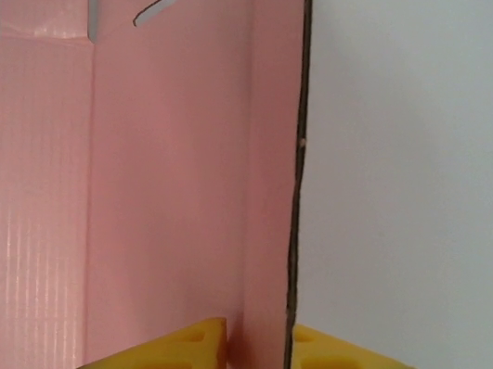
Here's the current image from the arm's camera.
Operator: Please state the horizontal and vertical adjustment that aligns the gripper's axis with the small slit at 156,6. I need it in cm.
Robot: left by 4.4 centimetres and up by 7.8 centimetres
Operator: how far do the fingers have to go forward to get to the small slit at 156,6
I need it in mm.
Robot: 124 millimetres
